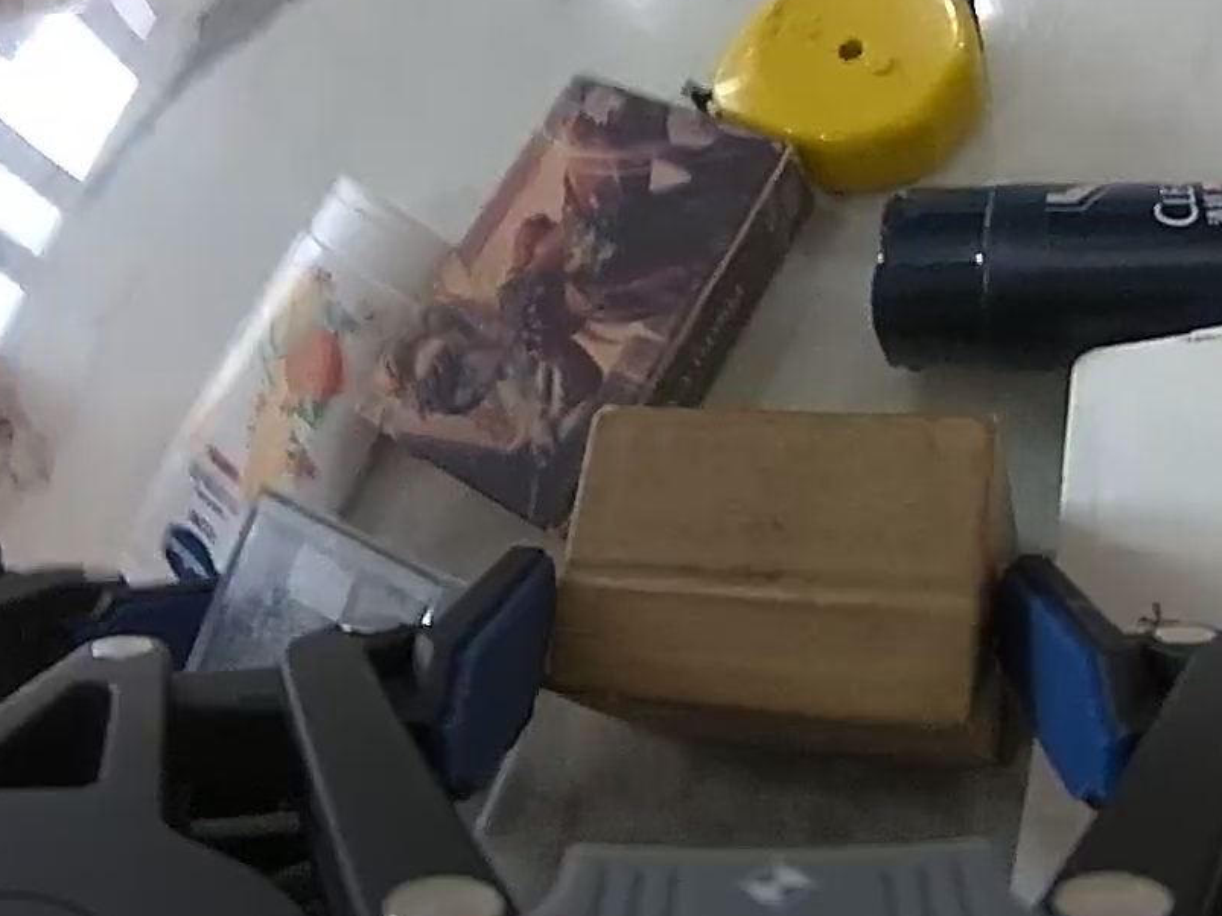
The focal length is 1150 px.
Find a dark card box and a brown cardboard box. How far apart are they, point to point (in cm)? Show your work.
Dark card box: pixel (626, 248), depth ≈ 21.2 cm
Brown cardboard box: pixel (795, 571), depth ≈ 13.8 cm
Difference across the image ≈ 5.3 cm
Depth difference = 21.2 - 13.8 = 7.4 cm
Total distance = √(difference across the image² + depth difference²) = √(5.3² + 7.4²) = 9.1 cm
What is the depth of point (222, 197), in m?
0.284
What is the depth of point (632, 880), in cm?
6.2
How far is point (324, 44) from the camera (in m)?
0.299
